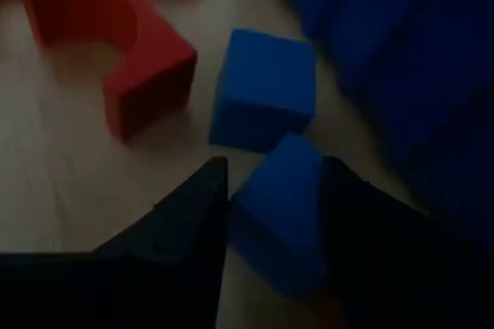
Is the small blue block at <276, 208> less than 2 cm from the gripper's fingertips? (yes/no)
Yes.
